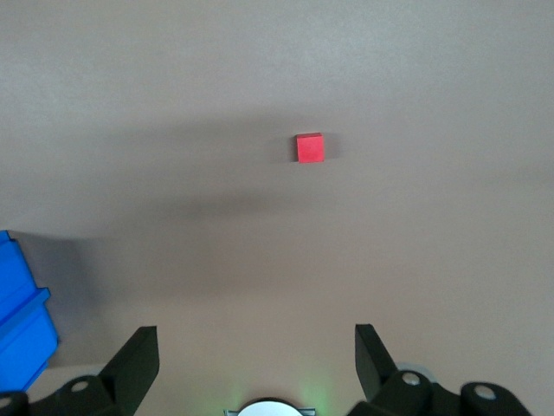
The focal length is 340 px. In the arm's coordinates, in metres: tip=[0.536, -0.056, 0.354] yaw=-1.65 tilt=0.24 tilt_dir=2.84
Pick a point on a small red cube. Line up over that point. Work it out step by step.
Small red cube: at (310, 143)
Going straight down, the gripper lands at: (282, 167)
Gap right in the picture ≈ 0.040 m
Gap up in the picture ≈ 0.041 m
Picture right, in the arm's axes = (cos(yaw), sin(yaw)) = (cos(-1.65), sin(-1.65)) = (-0.079, -0.997)
Picture up, in the arm's axes = (-sin(yaw), cos(yaw)) = (0.997, -0.079)
Move = gap right * picture right + gap up * picture up = 0.040 * (-0.079, -0.997) + 0.041 * (0.997, -0.079) = (0.038, -0.043) m
New position = tip + move = (0.536, -0.056) + (0.038, -0.043) = (0.574, -0.099) m
Distance to move = sqrt(0.038^2 + (-0.043)^2) = 0.057 m
Lined up already (within 0.02 m)? 0.057 >= 0.02, so no
